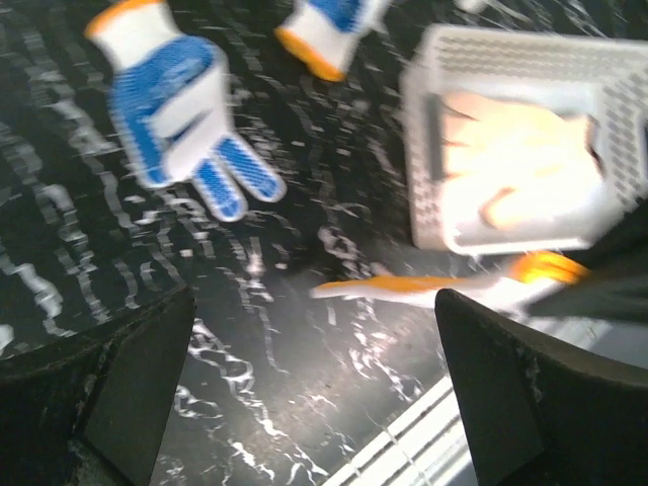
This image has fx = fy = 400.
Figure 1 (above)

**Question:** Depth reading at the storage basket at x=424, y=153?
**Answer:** Approximately 38.6 cm.

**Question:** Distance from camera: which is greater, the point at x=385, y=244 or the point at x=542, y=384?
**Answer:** The point at x=385, y=244.

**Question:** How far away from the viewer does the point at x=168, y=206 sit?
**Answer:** Approximately 37.3 cm.

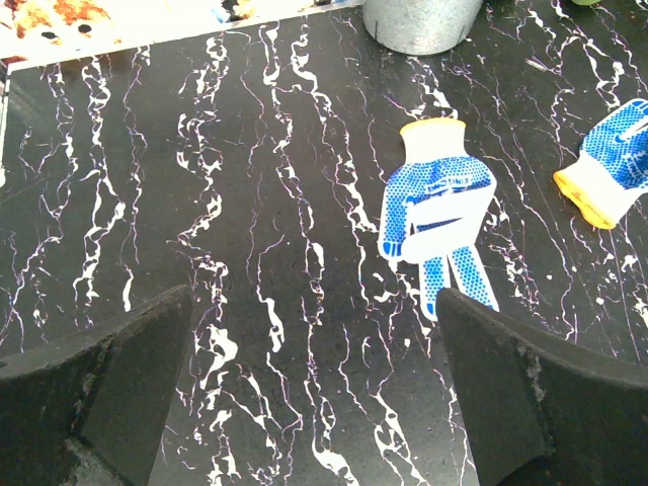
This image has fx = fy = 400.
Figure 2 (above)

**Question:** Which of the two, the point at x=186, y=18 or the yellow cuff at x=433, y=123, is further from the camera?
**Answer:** The point at x=186, y=18.

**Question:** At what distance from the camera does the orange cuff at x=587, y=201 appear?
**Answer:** Approximately 39.5 cm.

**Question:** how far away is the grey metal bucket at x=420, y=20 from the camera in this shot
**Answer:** Approximately 44.7 cm.

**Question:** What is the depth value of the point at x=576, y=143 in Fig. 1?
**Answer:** Approximately 45.7 cm.

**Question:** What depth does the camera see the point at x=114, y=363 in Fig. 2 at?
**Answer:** Approximately 9.4 cm.

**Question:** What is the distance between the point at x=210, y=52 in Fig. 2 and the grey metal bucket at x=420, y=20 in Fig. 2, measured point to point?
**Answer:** Approximately 26.6 cm.

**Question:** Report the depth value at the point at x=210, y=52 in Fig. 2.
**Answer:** Approximately 51.5 cm.

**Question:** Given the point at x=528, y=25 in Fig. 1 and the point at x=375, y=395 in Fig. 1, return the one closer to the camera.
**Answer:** The point at x=375, y=395 in Fig. 1.

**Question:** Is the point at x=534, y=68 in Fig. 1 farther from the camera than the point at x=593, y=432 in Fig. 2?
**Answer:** Yes.

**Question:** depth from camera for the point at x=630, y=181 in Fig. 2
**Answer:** Approximately 40.6 cm.

